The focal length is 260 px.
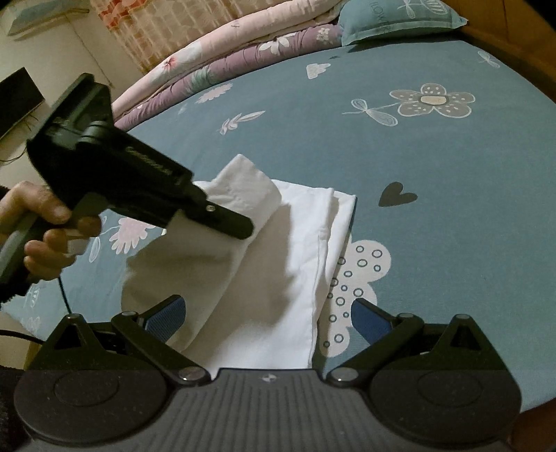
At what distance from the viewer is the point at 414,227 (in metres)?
0.221

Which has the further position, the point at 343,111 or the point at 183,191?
the point at 343,111

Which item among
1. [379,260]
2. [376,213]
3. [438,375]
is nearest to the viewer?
[438,375]

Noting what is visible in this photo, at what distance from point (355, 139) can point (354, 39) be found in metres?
0.530

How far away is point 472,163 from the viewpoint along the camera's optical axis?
8.97 inches

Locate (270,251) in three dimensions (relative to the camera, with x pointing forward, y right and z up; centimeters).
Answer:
(26.0, 0.2, -1.0)

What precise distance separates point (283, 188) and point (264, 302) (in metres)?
0.142

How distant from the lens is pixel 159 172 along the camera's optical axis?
0.149 metres

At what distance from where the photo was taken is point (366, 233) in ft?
0.792

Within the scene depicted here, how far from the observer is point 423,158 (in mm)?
264

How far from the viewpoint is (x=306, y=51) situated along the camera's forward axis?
2.400ft

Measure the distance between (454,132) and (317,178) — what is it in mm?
213

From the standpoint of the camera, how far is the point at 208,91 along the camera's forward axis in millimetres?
853

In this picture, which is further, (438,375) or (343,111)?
(343,111)

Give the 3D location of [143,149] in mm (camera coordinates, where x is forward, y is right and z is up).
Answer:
(141, -77, 57)

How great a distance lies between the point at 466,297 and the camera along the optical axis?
0.162 metres

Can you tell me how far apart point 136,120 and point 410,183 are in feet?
4.084

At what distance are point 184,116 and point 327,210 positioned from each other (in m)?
0.713

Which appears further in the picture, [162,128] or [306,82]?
[162,128]

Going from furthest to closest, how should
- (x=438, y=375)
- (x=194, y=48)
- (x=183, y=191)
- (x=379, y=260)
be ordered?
(x=194, y=48), (x=379, y=260), (x=183, y=191), (x=438, y=375)

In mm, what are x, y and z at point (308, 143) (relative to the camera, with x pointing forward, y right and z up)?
(372, 60, 149)

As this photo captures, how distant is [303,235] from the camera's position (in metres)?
0.256

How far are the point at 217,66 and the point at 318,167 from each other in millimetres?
817
